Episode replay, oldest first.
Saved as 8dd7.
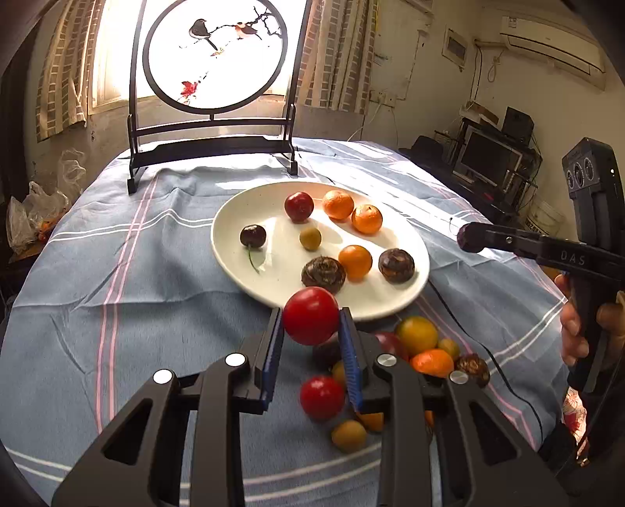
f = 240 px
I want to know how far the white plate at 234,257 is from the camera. 24 centimeters
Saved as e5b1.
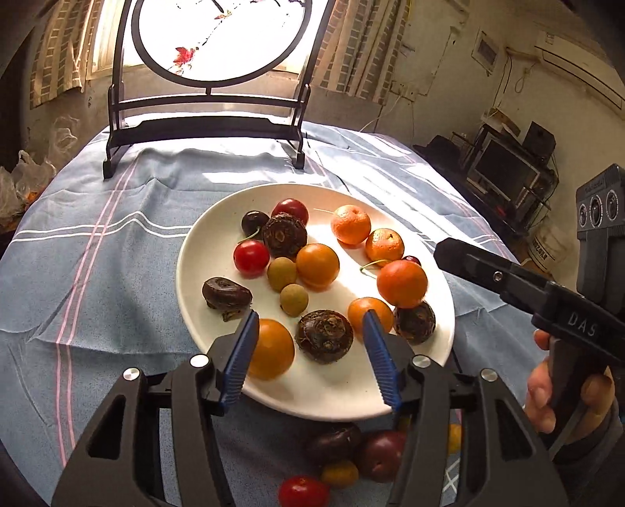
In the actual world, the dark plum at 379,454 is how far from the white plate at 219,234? 22 centimeters
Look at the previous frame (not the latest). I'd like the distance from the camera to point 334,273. 23 centimeters
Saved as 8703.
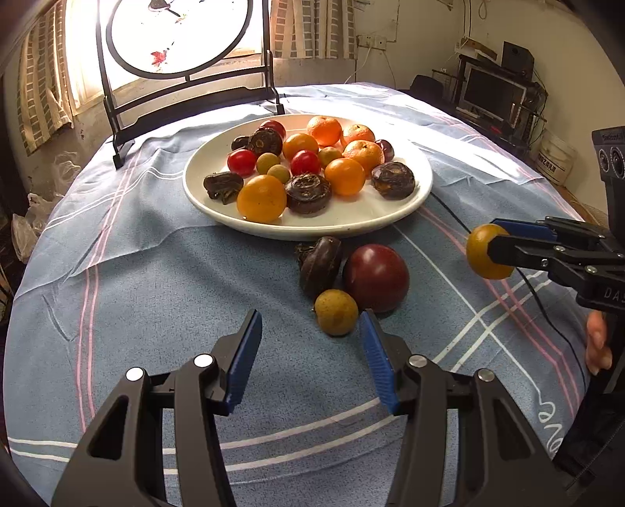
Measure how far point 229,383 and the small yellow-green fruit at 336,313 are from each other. 7 centimeters
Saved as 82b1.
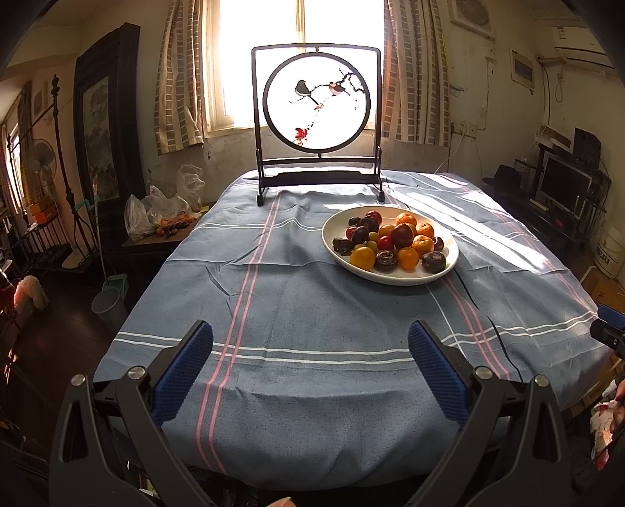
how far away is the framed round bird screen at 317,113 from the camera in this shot 58 centimeters
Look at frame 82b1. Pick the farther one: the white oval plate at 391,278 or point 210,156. Point 210,156
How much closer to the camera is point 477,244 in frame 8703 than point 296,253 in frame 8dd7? 15 centimeters
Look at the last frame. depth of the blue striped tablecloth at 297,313 32 centimeters
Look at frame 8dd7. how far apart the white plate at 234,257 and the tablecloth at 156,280 9 centimeters
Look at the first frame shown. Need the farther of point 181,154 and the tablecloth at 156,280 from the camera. Point 181,154
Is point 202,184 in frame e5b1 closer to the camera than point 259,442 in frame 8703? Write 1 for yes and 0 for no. 0
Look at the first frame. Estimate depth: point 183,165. 45 centimeters
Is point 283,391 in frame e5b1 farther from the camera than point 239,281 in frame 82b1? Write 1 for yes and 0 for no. 0
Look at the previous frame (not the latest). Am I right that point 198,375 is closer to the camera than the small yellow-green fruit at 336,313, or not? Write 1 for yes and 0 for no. 1
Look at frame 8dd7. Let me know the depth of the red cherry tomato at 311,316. 11 centimeters
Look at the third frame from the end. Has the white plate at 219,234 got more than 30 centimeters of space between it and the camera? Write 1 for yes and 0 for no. 0
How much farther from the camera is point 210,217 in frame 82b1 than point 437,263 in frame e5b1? 43 centimeters
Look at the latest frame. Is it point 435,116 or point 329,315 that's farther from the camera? Point 435,116
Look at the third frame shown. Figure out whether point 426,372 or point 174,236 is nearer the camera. Point 426,372
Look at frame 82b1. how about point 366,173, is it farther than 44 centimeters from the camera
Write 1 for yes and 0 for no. 1
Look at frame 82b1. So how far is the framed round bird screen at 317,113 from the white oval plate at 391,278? 51 centimeters
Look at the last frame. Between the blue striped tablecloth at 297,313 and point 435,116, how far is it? 127 centimeters
